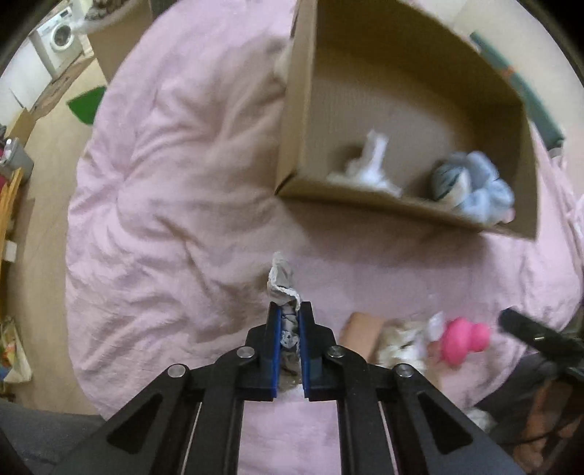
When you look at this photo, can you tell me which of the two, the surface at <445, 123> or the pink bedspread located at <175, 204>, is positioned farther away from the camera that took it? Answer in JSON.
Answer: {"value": "surface at <445, 123>"}
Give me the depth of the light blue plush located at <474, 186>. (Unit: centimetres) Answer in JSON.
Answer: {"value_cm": 15.7}
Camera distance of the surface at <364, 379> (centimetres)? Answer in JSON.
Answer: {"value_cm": 6.1}
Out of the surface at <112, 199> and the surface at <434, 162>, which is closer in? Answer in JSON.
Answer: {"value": "surface at <112, 199>"}
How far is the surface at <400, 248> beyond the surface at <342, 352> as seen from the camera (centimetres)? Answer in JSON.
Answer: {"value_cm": 10.4}
